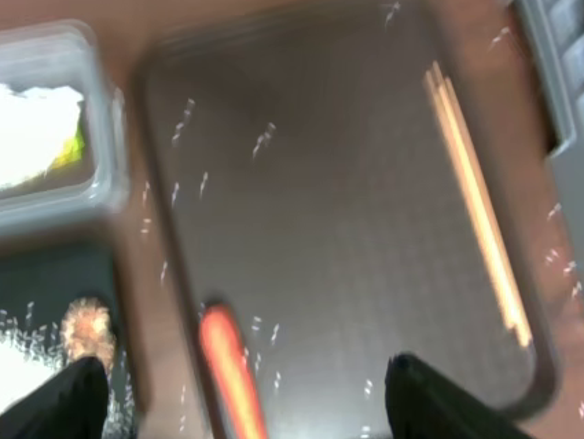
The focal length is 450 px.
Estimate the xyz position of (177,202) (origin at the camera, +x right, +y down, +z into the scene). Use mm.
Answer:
(-104, -15, 398)

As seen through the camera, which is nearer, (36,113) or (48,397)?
(48,397)

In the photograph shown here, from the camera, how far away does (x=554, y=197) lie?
1.380 feet

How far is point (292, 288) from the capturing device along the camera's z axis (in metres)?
0.394

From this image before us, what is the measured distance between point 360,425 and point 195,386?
5.68 inches

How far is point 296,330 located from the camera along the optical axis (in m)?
0.390

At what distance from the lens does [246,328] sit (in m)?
0.387

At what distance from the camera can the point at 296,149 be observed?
410 mm

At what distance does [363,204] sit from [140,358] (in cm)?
23.9

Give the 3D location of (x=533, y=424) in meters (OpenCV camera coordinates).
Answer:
(0.203, 0.174, 0.397)

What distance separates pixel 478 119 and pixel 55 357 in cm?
43.5

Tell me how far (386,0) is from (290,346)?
333mm

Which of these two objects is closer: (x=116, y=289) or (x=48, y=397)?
(x=48, y=397)

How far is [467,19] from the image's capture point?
17.25 inches

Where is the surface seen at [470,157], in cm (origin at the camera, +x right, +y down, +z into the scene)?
(15.8, -5.5, 41.6)

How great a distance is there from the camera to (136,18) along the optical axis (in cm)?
42.0

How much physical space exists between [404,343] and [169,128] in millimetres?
283

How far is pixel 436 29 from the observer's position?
1.415 ft

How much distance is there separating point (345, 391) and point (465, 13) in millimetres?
366

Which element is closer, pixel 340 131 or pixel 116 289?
pixel 116 289

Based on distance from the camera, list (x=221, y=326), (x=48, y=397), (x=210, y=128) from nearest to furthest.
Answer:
(x=48, y=397)
(x=221, y=326)
(x=210, y=128)

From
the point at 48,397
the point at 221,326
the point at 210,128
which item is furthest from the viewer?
the point at 210,128

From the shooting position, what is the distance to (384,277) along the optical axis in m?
0.400
